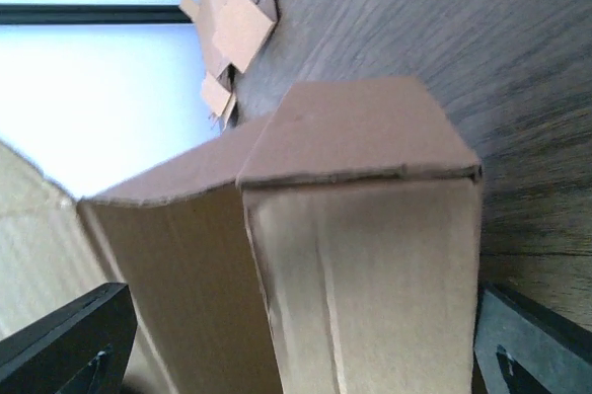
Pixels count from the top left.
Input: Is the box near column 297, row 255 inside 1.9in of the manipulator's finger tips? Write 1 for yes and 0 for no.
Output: 1
